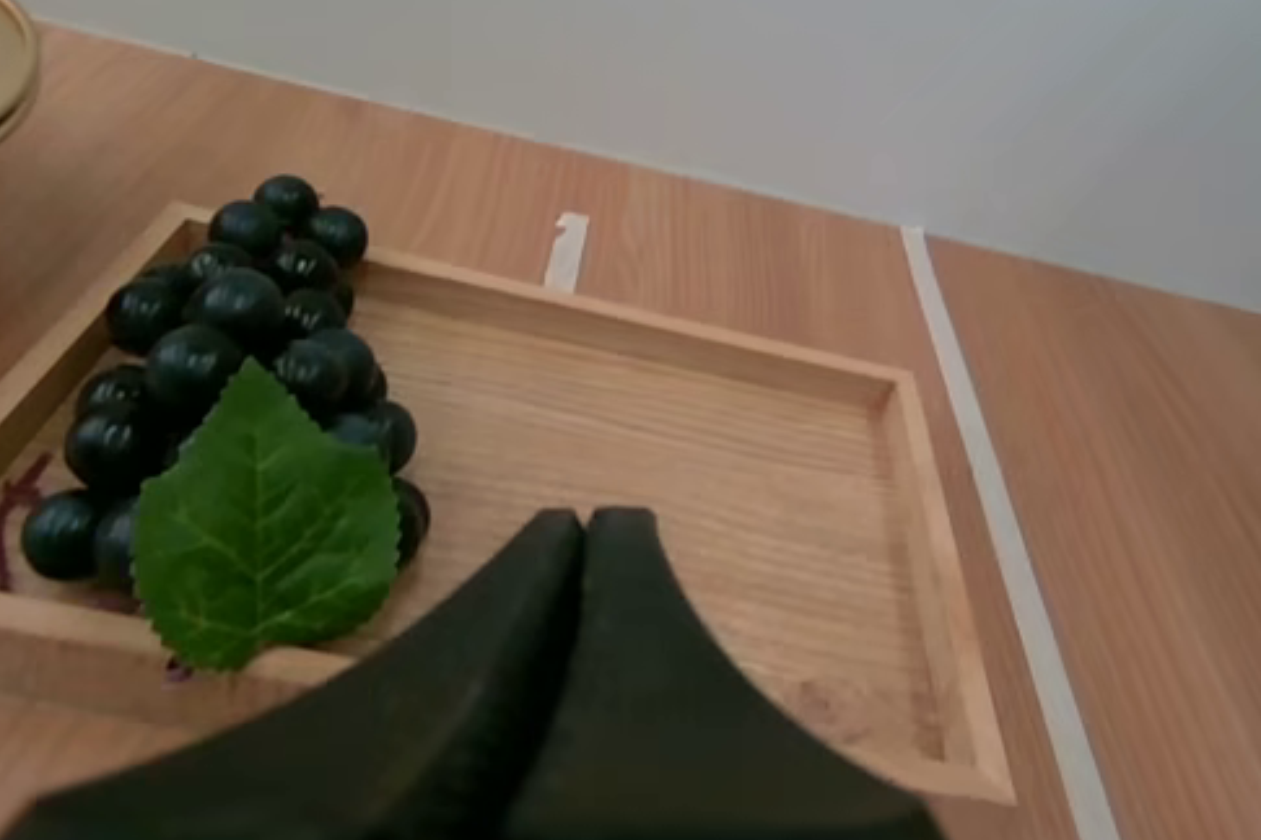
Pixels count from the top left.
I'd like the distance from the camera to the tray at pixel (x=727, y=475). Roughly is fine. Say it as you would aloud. thirty-two centimetres
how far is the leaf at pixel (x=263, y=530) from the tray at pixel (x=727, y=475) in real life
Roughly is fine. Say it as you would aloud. fifteen centimetres
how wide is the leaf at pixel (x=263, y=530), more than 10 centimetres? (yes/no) no
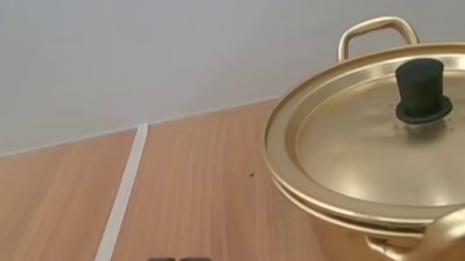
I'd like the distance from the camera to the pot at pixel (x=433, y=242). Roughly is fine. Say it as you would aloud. twenty centimetres
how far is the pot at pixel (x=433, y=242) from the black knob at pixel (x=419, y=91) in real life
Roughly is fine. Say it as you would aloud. nine centimetres
